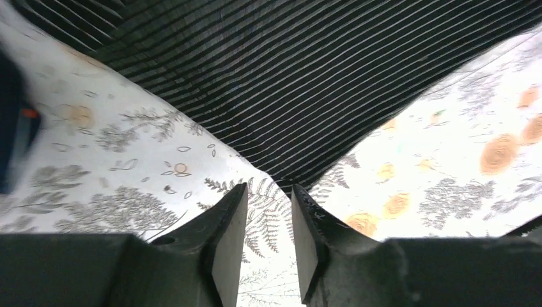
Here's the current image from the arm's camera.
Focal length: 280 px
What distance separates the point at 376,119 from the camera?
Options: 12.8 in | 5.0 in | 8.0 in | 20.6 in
8.0 in

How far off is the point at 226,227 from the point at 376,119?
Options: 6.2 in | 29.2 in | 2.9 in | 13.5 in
6.2 in

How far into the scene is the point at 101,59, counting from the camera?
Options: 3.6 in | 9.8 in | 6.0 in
6.0 in

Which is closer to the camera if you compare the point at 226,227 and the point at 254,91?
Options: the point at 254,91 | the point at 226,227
the point at 226,227

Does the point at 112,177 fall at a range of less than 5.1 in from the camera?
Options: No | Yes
No

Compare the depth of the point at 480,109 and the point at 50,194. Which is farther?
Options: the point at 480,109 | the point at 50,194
the point at 480,109

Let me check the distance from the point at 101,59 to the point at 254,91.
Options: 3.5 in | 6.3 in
3.5 in

